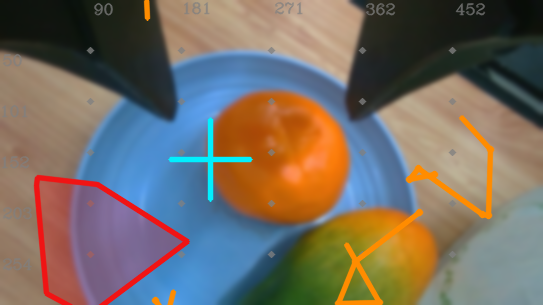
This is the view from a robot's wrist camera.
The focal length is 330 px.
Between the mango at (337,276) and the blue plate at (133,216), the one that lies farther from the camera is the blue plate.
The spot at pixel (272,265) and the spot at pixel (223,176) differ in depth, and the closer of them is the spot at pixel (223,176).
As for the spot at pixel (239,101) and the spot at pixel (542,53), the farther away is the spot at pixel (542,53).
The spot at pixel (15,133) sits 20 cm from the camera.
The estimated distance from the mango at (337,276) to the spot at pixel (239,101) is 10 cm.
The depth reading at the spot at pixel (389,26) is 10 cm.
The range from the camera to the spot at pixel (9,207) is 18 cm.
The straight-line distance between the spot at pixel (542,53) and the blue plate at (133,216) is 38 cm.
